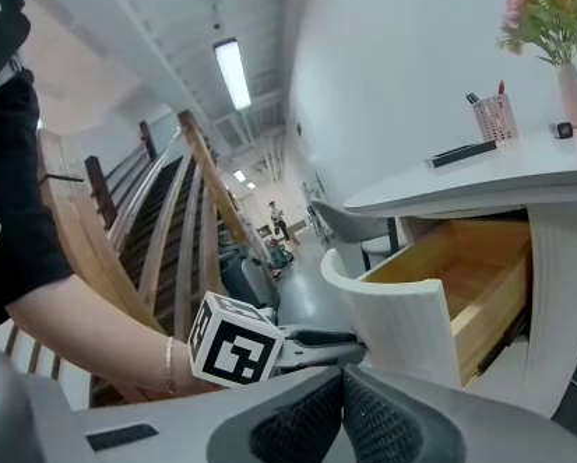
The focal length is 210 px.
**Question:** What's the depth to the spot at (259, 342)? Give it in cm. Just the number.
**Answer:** 17.5

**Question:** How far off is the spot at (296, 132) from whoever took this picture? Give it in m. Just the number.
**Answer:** 3.399

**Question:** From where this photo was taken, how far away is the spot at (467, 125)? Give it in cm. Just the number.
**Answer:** 57.5

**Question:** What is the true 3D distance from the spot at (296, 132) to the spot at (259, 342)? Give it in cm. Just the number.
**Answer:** 365.8

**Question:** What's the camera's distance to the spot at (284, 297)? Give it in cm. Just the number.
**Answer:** 239.0

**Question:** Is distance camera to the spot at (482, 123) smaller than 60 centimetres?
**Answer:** yes

